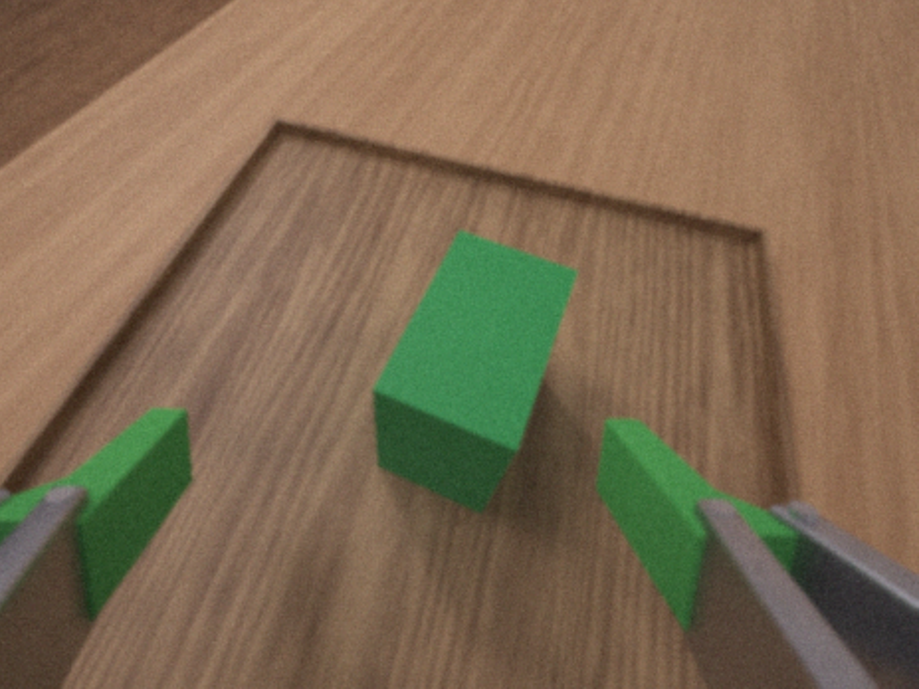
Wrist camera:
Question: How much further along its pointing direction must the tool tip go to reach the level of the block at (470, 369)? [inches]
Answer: 0.6 inches

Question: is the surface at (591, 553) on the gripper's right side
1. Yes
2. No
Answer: 1. Yes

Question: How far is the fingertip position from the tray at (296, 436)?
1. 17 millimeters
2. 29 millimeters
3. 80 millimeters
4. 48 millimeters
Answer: 3. 80 millimeters

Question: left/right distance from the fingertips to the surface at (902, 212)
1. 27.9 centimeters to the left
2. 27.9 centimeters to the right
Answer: 2. 27.9 centimeters to the right

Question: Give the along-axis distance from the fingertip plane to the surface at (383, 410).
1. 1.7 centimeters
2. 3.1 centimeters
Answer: 1. 1.7 centimeters

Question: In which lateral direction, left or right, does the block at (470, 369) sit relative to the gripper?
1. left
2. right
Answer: 2. right

